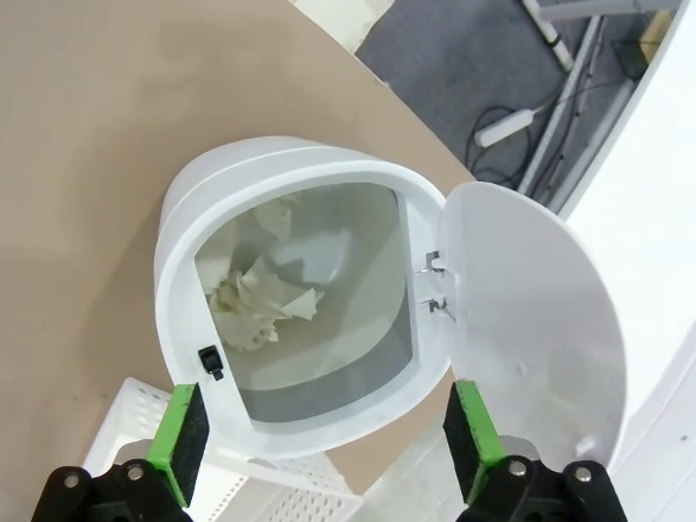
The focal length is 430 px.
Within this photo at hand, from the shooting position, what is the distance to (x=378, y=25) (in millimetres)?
1153

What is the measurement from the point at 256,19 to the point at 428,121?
1.170m

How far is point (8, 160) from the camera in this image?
203mm

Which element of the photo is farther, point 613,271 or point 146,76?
point 613,271

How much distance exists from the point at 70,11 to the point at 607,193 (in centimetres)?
52.3

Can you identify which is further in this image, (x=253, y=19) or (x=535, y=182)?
(x=535, y=182)

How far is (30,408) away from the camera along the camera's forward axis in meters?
0.256

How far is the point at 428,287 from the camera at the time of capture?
0.638ft

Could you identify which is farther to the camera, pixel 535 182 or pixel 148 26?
pixel 535 182

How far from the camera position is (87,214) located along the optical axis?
237 mm

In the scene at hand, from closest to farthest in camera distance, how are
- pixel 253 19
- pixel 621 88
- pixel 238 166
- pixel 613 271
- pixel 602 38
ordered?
pixel 238 166
pixel 253 19
pixel 613 271
pixel 602 38
pixel 621 88

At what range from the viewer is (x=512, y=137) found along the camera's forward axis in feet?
4.837

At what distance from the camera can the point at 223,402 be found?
170mm

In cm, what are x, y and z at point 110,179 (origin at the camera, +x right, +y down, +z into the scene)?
(-14.7, -5.1, 23.7)

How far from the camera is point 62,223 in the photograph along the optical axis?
232 mm

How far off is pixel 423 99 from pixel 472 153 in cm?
27.5

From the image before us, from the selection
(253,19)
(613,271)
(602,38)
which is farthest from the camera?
(602,38)

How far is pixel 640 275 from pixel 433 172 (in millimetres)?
412

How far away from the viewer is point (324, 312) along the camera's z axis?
29.5 centimetres

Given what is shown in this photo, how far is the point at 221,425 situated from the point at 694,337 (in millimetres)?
1327

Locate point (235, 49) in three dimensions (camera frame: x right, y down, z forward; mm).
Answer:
(-69, -132, 240)

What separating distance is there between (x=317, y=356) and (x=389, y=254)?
79 mm

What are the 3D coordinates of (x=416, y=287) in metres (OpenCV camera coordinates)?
(0.031, 0.012, 0.195)
